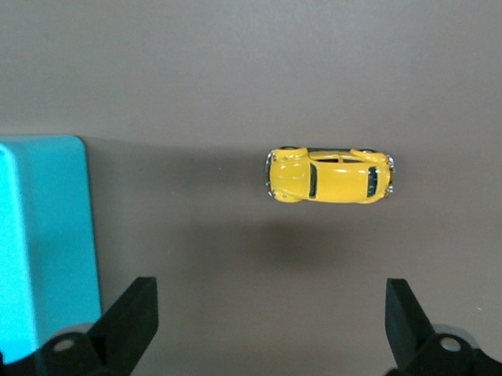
If the yellow beetle car at x=328, y=176 were pushed a little toward the right edge of the frame, would it get farther from the centre?
Yes.
If the teal bin at x=36, y=265 gets towed away from the middle of the image, which side goes last, left or right?
Right.
